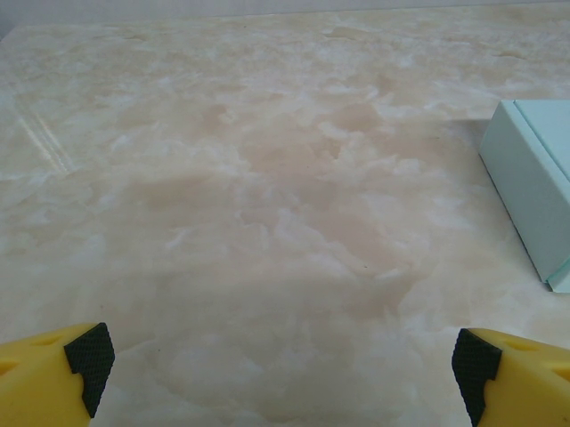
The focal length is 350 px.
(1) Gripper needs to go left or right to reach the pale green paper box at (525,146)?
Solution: right
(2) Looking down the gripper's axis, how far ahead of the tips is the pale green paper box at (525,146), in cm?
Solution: about 11.4 cm
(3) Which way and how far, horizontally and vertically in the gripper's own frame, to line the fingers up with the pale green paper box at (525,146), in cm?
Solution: right: 13.0 cm / up: 2.5 cm
